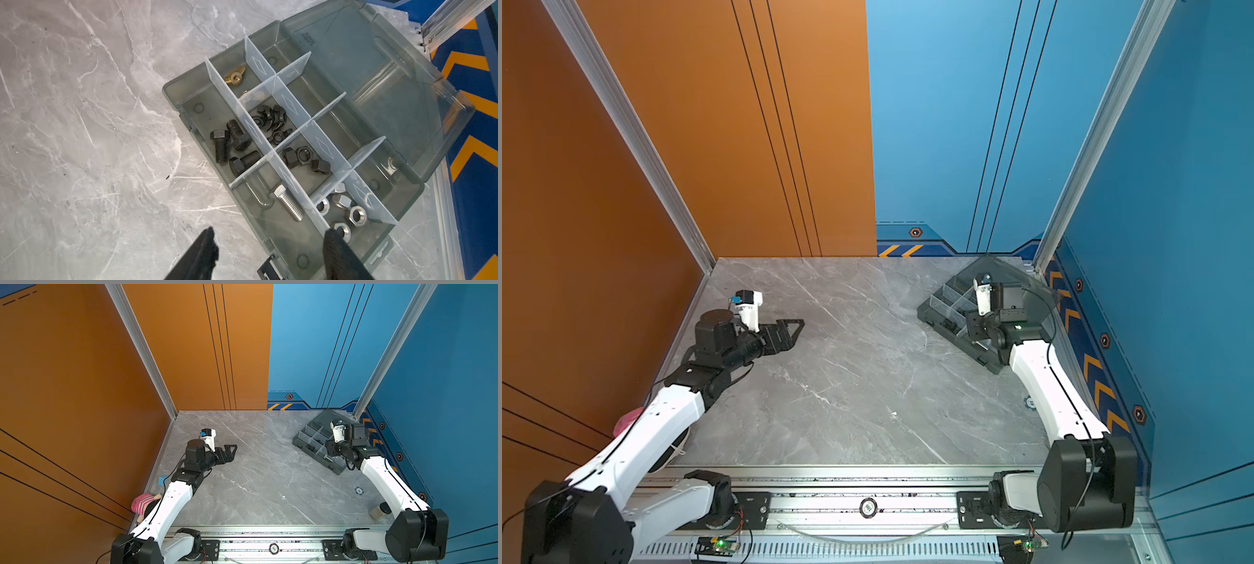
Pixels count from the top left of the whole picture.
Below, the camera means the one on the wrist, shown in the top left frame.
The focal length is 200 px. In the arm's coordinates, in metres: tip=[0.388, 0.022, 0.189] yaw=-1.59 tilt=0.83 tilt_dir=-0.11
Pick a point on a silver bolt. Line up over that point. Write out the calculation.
Silver bolt: at (288, 207)
Spot straight below the gripper: (254, 217)
Offset right in the picture ≈ 0.043 m
Offset up in the picture ≈ 0.012 m
Picture right, in the arm's axes = (cos(yaw), sin(yaw)) = (cos(-1.59), sin(-1.59)) = (-0.019, -1.000)
Picture up, in the arm's axes = (-sin(yaw), cos(yaw)) = (1.000, -0.019)
Move = offset right × picture right + offset up × picture up = 0.043 × (-0.019, -1.000) + 0.012 × (1.000, -0.019) = (0.011, -0.043) m
New position = tip + move = (0.388, 0.022) + (0.011, -0.043) = (0.399, -0.021) m
Length of the move = √(0.011² + (-0.043)²) = 0.044 m
Lined up to begin with (within 0.02 m)? 0.044 ≥ 0.02, so no
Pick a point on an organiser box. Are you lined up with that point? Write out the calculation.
Organiser box: at (175, 88)
Spot straight below the gripper: (254, 217)
Offset right in the picture ≈ -0.110 m
Offset up in the picture ≈ 0.153 m
Picture right, in the arm's axes = (cos(yaw), sin(yaw)) = (cos(-1.59), sin(-1.59)) = (-0.019, -1.000)
Picture up, in the arm's axes = (-sin(yaw), cos(yaw)) = (1.000, -0.019)
Move = offset right × picture right + offset up × picture up = -0.110 × (-0.019, -1.000) + 0.153 × (1.000, -0.019) = (0.155, 0.107) m
New position = tip + move = (0.388, 0.022) + (0.155, 0.107) = (0.543, 0.129) m
Length of the move = √(0.155² + 0.107²) = 0.188 m
Lined up (within 0.02 m)? 0.188 ≥ 0.02, so no
